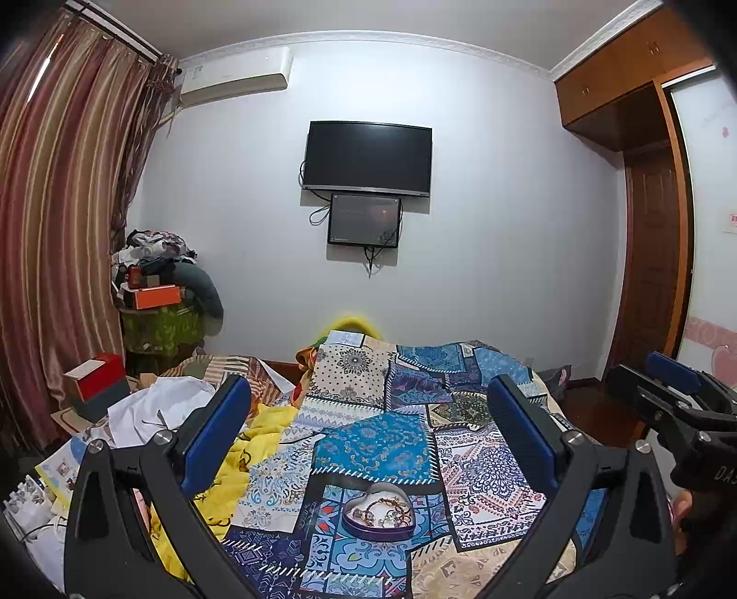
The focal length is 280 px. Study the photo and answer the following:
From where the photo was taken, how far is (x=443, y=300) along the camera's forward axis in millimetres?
1693

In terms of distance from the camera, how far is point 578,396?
169.9 centimetres

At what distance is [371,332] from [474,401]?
1.04m

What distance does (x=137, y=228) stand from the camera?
1.54m

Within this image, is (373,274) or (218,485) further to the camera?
(373,274)

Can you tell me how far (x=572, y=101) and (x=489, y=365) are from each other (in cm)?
197.3

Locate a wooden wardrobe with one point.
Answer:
[645,258]

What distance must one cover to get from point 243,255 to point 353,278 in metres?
0.71

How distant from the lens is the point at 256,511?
328 mm

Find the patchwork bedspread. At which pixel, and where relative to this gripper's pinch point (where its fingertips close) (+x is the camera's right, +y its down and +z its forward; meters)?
(373, 443), offset (0.008, 0.243, 0.361)

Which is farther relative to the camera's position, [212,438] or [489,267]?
[489,267]

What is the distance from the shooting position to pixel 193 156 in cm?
152.1

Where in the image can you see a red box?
(95,378)

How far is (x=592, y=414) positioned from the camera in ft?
4.74

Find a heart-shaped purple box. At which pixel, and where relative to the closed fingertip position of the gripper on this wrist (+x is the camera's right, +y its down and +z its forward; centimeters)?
(379, 512), offset (1.4, 26.5, 18.3)

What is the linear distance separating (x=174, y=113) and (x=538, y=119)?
2.73 meters

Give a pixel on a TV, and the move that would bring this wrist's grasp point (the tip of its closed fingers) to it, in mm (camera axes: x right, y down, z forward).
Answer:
[367,159], offset (-9, -819, 1348)

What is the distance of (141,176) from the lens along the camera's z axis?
4.885 feet

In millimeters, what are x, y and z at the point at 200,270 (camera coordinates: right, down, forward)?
(-1009, -164, 1474)

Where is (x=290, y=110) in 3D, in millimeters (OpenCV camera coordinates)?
(-505, -1202, 1482)

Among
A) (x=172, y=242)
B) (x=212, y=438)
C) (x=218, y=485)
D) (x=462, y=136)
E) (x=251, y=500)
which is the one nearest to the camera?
(x=212, y=438)

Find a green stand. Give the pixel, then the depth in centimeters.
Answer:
(161, 330), 122.7 centimeters

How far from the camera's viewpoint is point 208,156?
1526 millimetres
